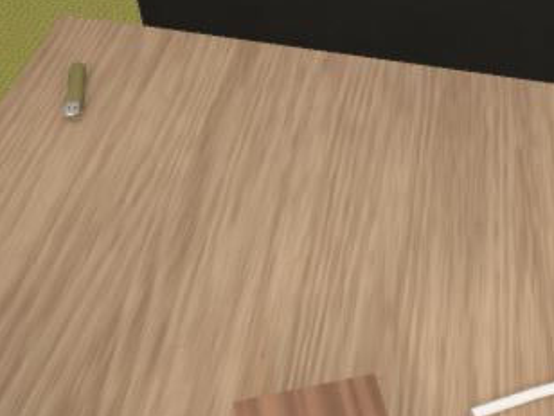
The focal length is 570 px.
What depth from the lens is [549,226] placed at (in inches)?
13.45

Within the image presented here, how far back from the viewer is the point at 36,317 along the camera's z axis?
31.0 centimetres

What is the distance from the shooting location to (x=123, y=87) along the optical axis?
0.42 m

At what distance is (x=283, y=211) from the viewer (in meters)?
0.35

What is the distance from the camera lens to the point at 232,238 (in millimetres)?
340

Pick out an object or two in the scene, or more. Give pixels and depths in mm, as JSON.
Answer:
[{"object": "plug", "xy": [76, 90], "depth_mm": 406}]

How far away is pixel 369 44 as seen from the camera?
610 millimetres

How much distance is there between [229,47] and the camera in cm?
45.2
